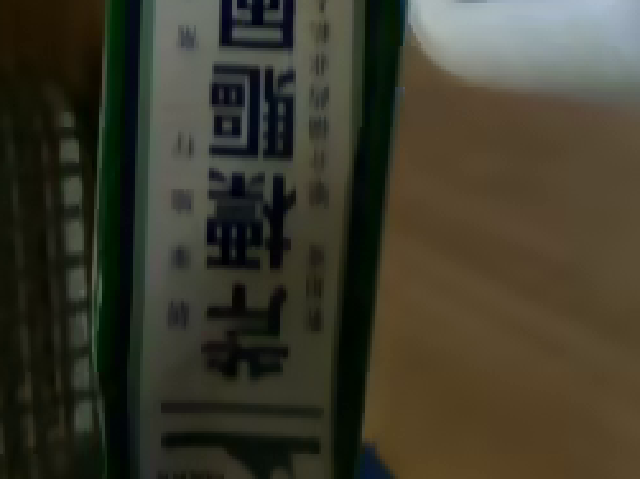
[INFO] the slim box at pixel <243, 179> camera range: 7 cm
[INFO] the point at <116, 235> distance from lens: 7 cm
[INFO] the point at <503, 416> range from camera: 24 cm
